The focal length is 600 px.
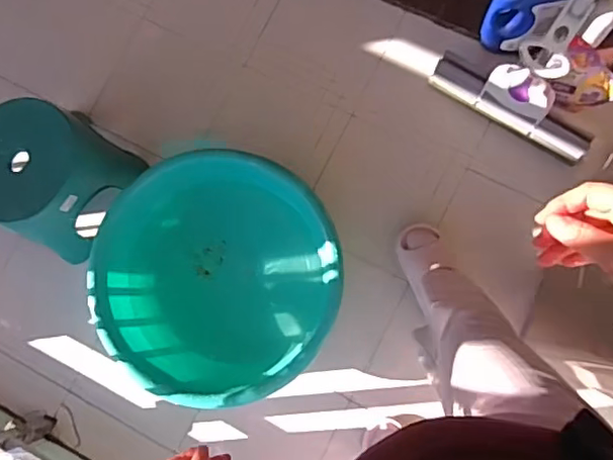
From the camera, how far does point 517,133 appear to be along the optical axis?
4.583 feet

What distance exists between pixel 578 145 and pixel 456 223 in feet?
1.026

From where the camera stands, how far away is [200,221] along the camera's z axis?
143.0 centimetres

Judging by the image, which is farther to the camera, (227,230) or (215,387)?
(227,230)

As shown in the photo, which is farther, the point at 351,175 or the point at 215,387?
the point at 351,175

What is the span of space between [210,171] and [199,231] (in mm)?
146

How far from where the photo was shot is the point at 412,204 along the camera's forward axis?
4.789 ft

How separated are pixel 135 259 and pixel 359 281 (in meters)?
0.528

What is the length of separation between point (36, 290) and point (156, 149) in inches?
18.48

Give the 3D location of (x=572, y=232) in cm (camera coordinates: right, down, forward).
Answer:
(19.4, 0.2, 44.6)

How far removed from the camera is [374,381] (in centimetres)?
136.6

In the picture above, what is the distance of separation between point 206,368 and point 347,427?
34.5 cm

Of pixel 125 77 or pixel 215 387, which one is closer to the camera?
pixel 215 387

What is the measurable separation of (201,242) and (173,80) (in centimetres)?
42.5

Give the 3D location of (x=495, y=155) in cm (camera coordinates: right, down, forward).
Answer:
(44.0, -17.5, 142.1)

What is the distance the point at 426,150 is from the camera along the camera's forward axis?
1.449 metres

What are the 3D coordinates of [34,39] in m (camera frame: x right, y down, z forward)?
(-0.719, -0.503, 1.586)

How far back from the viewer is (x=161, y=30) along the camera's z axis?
1.547 m

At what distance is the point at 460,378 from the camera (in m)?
0.762

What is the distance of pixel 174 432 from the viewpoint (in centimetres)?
141.5

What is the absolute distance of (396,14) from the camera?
1472 millimetres
